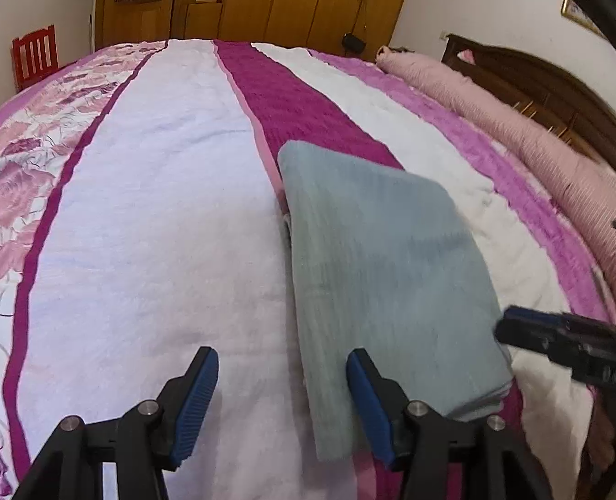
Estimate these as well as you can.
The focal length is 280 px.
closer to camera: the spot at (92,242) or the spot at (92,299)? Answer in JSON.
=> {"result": "spot at (92,299)"}
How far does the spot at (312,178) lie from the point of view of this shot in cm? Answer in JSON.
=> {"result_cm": 17.4}
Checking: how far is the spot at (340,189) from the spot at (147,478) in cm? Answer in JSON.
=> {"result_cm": 17.5}
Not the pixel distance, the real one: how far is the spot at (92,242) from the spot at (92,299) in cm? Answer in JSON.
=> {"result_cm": 5.0}
